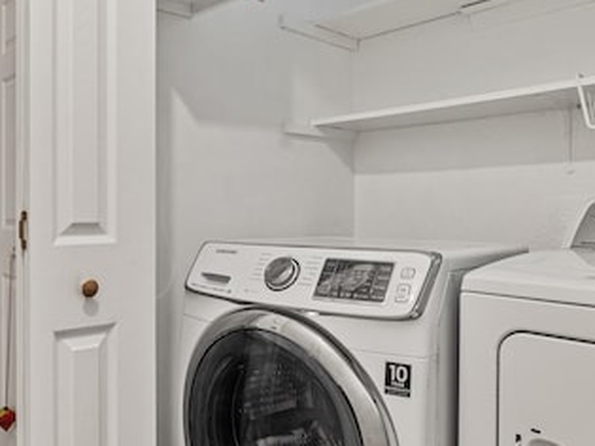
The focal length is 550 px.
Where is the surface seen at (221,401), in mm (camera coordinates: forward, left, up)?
(1494, 212, -479)

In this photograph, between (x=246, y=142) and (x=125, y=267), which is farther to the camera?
(x=246, y=142)

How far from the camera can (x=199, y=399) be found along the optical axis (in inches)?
58.5

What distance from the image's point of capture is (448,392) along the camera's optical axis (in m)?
1.27

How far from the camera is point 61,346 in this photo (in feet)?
4.02

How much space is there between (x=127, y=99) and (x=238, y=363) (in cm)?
75

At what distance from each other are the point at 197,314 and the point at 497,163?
1.24 meters

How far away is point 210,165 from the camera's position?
186 centimetres

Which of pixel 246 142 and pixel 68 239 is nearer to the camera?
pixel 68 239

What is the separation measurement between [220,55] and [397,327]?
1.14 m

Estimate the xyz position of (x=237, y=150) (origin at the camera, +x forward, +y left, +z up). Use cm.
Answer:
(195, 22, 26)

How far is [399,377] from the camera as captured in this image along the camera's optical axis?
3.98 ft

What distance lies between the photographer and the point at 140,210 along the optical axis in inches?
54.5

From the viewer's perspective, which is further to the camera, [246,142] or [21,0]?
[246,142]

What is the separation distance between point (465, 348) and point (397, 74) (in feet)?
4.72

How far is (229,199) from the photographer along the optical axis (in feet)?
6.30

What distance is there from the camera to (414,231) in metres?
2.35

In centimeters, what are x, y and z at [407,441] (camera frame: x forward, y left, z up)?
(120, -21, -44)

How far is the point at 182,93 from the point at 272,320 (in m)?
0.83

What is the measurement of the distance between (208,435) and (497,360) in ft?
2.42

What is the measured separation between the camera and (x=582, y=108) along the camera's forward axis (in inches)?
71.1
